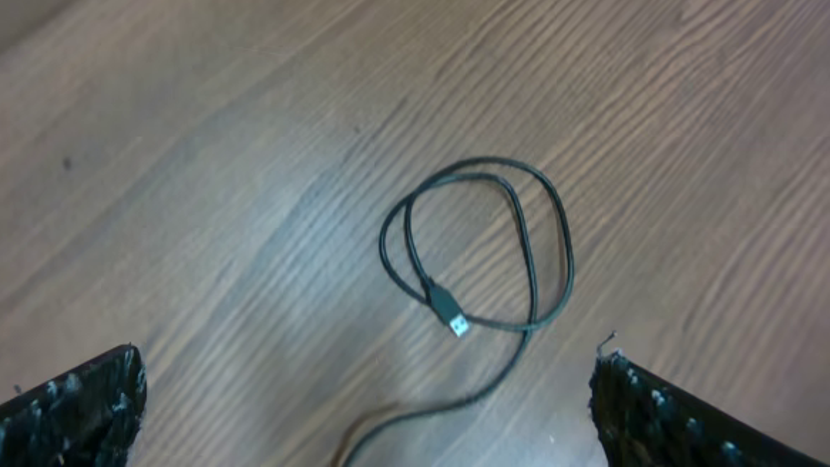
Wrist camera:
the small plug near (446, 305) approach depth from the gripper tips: 8.0 in
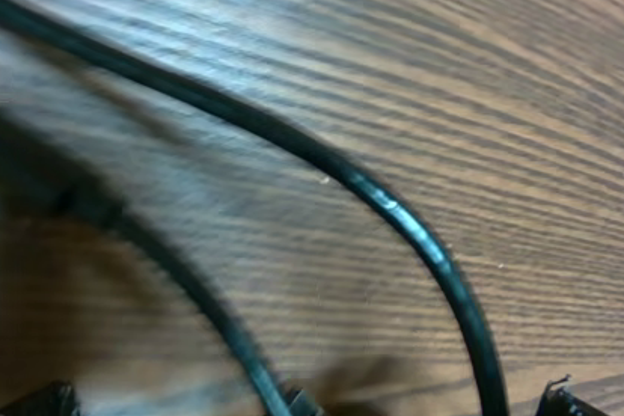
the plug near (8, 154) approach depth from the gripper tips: 0.7 in
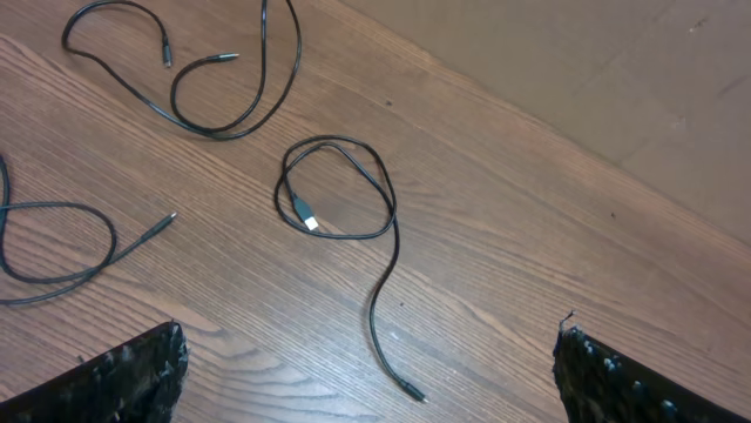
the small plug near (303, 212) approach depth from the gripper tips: 13.3 in
